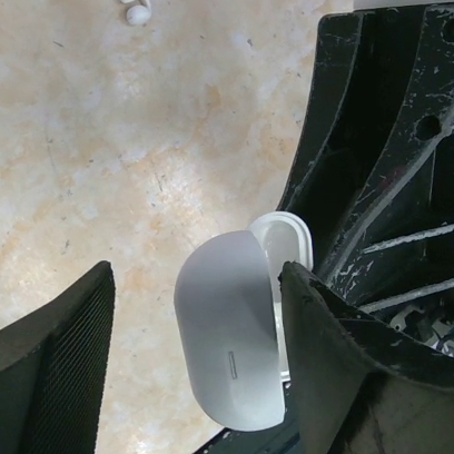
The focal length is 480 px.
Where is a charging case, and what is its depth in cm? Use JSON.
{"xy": [228, 315], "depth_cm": 13.5}
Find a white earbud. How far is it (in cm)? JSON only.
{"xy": [140, 11], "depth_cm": 34.9}
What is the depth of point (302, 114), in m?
0.434
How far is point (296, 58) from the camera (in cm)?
42.3
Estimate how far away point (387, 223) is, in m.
0.167
